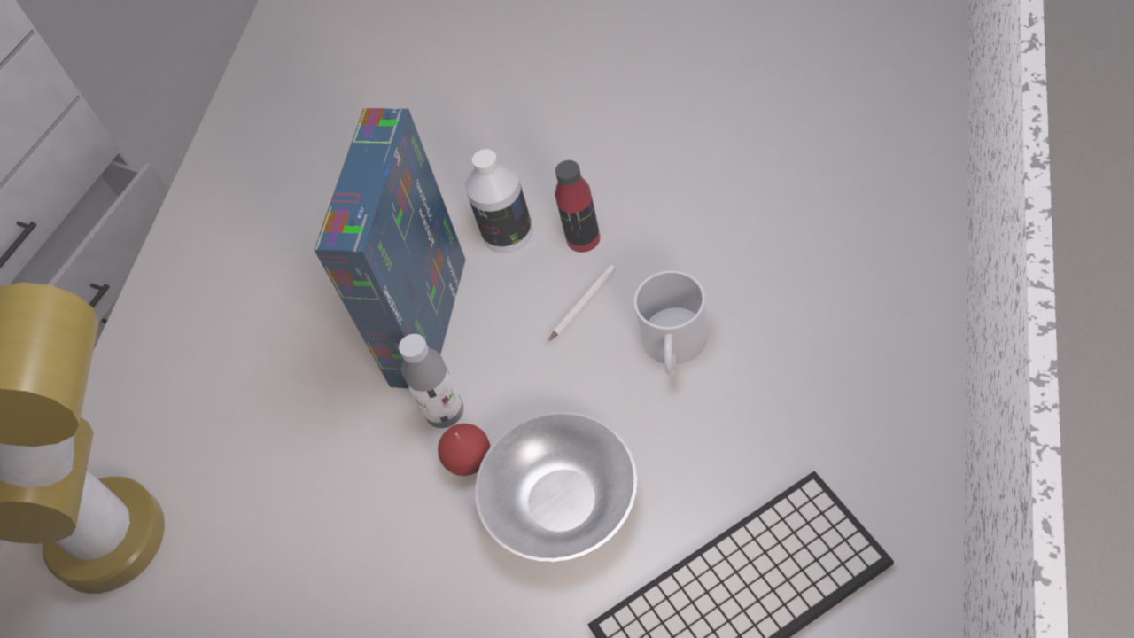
I need the actual distance from the bottle @ column 430, row 382 to the spot at pixel column 819, row 514, not the on-screen one. Report lengths in m. 0.45 m
Tell me how far into the scene the box @ column 391, row 241 sits, measured from the camera. Report lengths in m. 1.28 m
How far off is the pencil @ column 582, row 302 from the keyboard @ column 757, row 574? Report lengths in m. 0.42 m
Tell me how far into the scene the bottle @ column 430, row 382 sits, measured from the camera. Report lengths in m. 1.32 m
If I drew a straight line from the spot at pixel column 795, row 475 to the box @ column 391, row 241, how long would it be? Report lengths in m. 0.52 m
